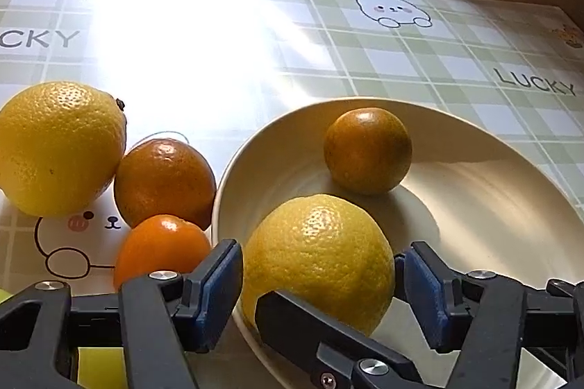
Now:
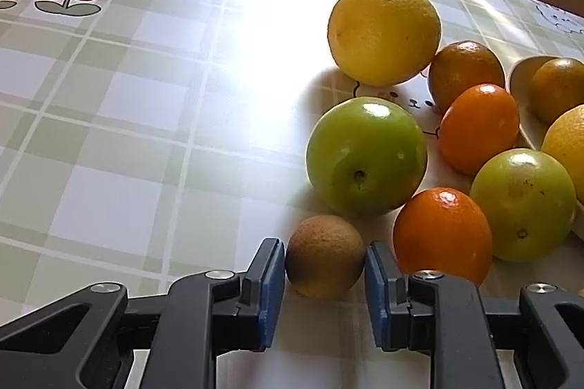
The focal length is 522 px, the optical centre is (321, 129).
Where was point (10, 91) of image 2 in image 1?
out of view
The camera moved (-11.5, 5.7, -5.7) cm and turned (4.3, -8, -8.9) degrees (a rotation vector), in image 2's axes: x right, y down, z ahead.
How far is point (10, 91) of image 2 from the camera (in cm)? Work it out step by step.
In image 1: out of view, so can't triangulate
Depth by eye ≈ 18.7 cm
